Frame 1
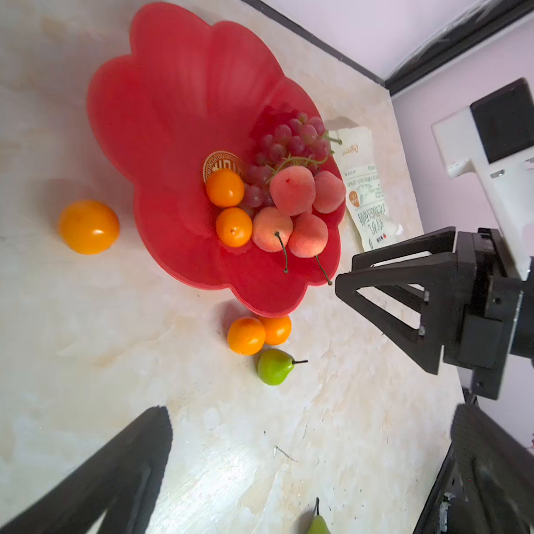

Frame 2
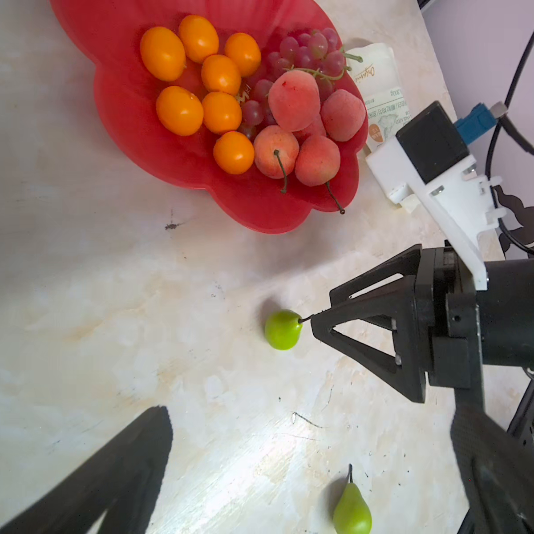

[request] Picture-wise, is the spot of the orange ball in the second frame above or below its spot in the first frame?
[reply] above
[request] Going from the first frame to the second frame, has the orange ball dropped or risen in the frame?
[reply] risen
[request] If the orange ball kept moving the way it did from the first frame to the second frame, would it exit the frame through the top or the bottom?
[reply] the top
